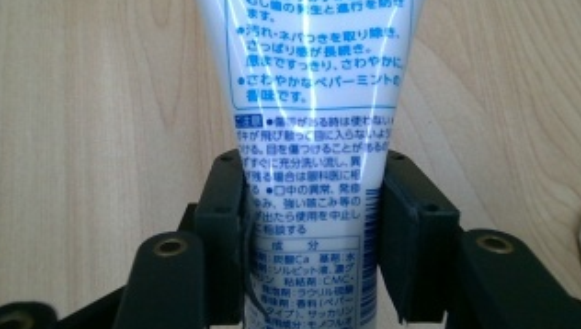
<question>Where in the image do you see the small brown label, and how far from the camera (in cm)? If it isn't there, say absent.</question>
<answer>absent</answer>
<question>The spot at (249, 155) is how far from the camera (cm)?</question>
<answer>Roughly 7.9 cm</answer>
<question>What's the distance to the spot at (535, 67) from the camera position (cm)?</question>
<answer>Roughly 18.3 cm</answer>
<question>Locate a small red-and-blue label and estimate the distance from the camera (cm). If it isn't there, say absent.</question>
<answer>absent</answer>
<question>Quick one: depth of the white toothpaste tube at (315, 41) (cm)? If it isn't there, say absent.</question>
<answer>Roughly 7.2 cm</answer>
